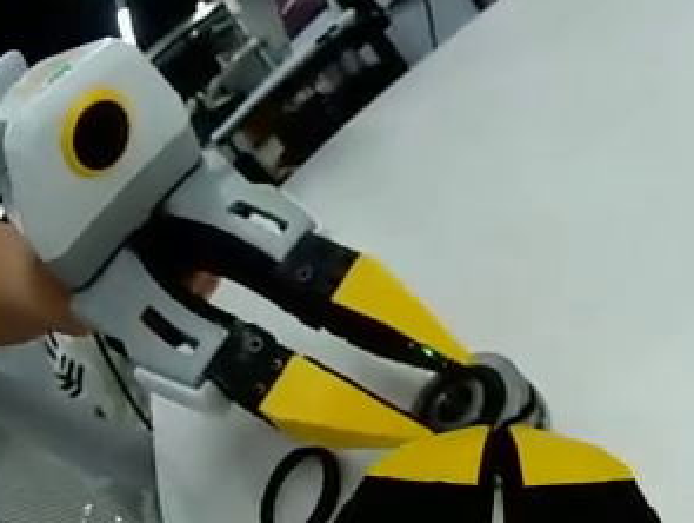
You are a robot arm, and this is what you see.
Estimate the camera's range to the spot at pixel (x=370, y=385). Measure in meters. Just the number.
0.210
What distance separates the spot at pixel (x=90, y=213) from the camera? Measure in meters. Just the number.
0.135
The spot at pixel (x=215, y=394) is how far from the spot at pixel (x=90, y=213)? Measure in meters. Just the number.
0.065
Answer this for the image: the spot at pixel (x=426, y=224) closer to the camera than the spot at pixel (x=518, y=62)?
yep
What's the camera depth reading for the spot at pixel (x=215, y=394)? Measure in meters. Just the number.
0.150
So is the spot at pixel (x=168, y=323) further from the camera than 0.4 m, would you say?
nope
